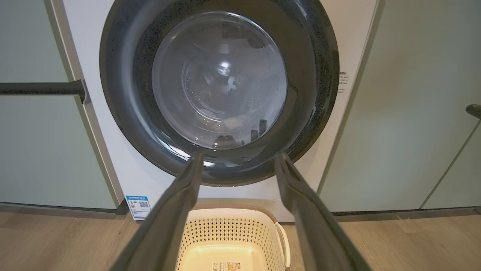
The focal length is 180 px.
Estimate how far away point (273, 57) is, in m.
0.371
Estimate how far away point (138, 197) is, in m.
0.564
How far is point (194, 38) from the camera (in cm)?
36.8
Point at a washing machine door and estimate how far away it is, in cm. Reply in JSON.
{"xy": [120, 93], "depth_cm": 37.7}
